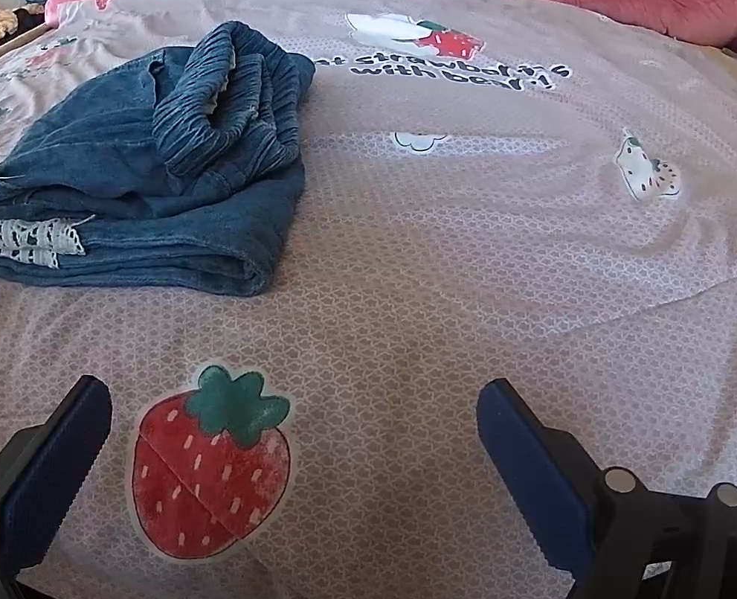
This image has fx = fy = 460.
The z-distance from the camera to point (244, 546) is 0.13 m.
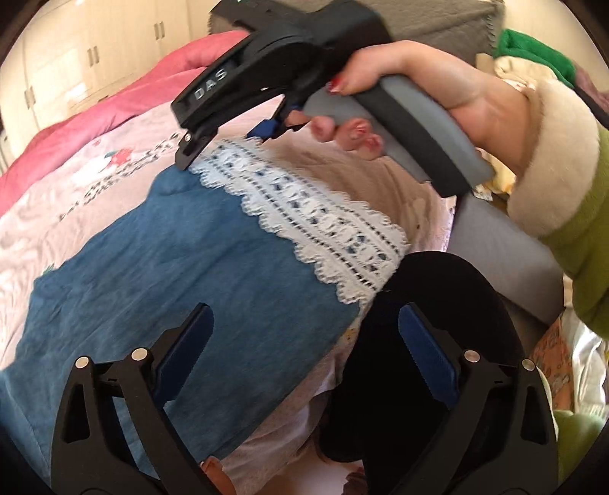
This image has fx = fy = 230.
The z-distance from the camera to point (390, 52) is 0.09 m.
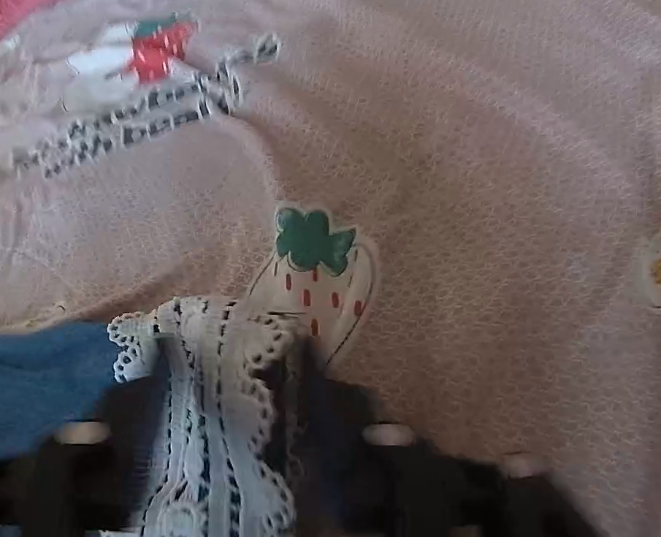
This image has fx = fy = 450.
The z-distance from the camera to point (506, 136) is 0.17 m.
